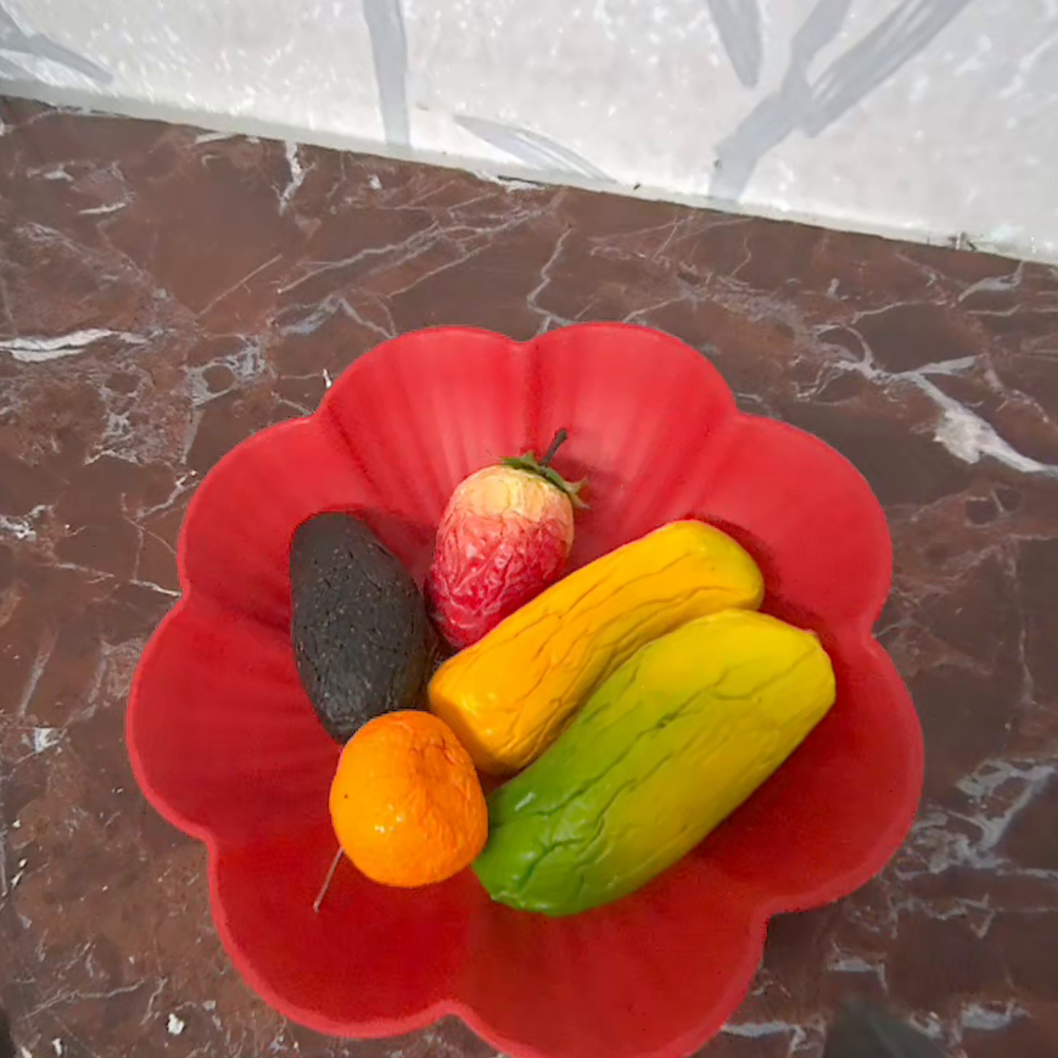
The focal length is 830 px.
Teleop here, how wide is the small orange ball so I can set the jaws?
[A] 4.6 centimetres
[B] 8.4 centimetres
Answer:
[A]
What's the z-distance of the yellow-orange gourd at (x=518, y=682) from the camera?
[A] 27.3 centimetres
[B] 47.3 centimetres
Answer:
[A]
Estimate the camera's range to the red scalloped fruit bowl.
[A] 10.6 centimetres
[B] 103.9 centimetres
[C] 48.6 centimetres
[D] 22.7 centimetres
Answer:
[D]
